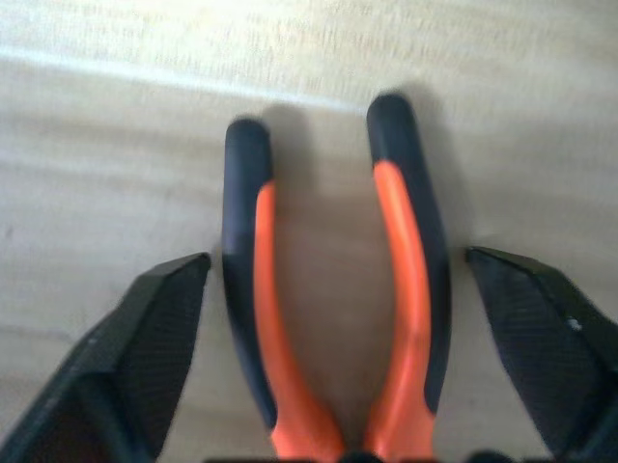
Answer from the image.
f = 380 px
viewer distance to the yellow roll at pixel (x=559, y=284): Can't see any yellow roll.
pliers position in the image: (x=413, y=294)
